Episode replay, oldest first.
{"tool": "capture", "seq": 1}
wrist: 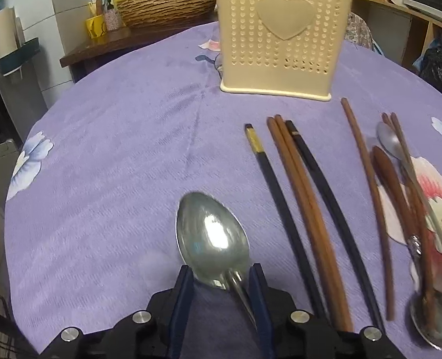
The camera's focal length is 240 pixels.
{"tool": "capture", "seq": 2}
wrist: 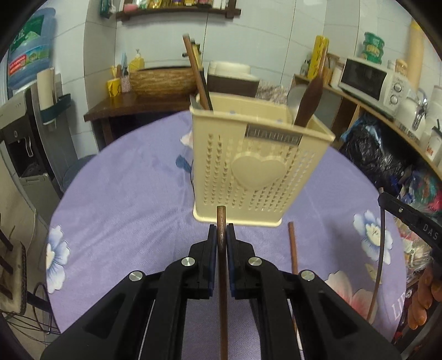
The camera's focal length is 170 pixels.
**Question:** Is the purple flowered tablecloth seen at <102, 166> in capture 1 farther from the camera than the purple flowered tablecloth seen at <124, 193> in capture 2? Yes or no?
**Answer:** no

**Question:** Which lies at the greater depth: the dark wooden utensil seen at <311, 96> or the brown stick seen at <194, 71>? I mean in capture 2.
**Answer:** the brown stick

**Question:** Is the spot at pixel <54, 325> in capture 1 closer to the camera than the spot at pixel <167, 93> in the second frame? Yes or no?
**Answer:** yes

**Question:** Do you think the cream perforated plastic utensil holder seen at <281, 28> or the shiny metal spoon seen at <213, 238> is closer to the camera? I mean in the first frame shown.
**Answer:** the shiny metal spoon

